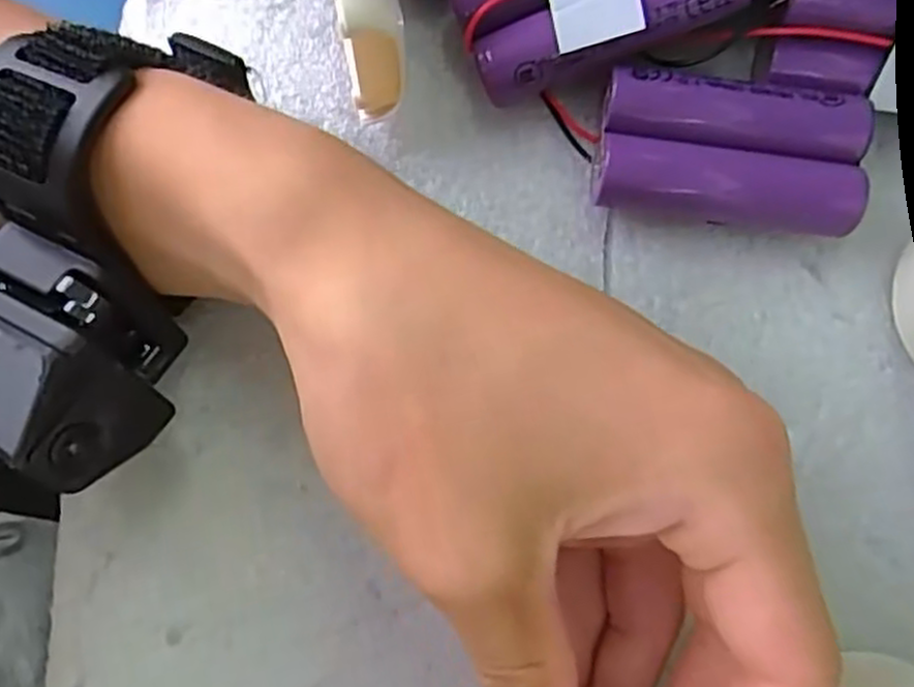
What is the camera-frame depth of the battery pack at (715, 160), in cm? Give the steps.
Edges: (599, 144), (868, 183)
Real size parallel to the image plane ≈ 6.8 cm
Size in the image = √((868 − 599)² + (183 − 144)²) = 272 px
Focal length ≈ 780 px
Depth = focal length × real size ÷ size in the image = 780 × 6.8 ÷ 272 = 19.5 cm
